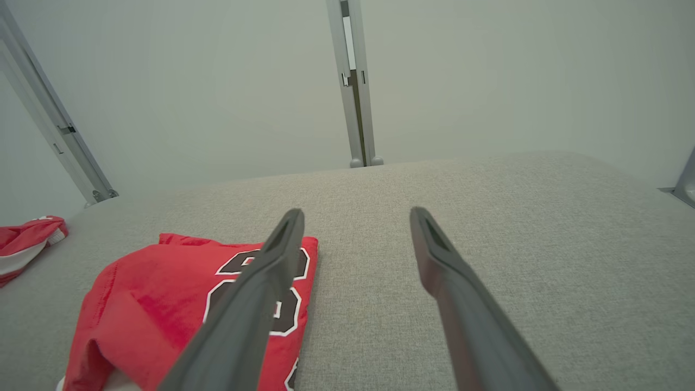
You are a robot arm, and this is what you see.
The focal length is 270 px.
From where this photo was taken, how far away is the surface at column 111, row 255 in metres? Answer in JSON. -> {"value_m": 0.365}
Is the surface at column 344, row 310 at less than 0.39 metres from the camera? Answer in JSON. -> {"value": true}
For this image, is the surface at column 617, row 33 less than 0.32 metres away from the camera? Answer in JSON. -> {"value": false}
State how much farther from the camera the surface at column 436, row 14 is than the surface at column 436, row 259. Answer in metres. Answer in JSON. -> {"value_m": 0.588}
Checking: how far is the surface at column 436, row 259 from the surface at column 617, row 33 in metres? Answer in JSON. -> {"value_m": 0.956}
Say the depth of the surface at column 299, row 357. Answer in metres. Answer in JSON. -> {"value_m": 0.212}
